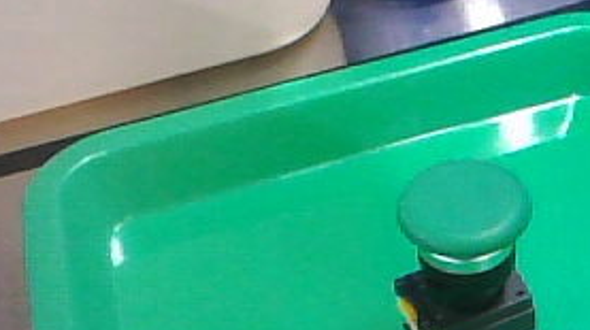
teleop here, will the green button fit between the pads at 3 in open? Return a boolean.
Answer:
true
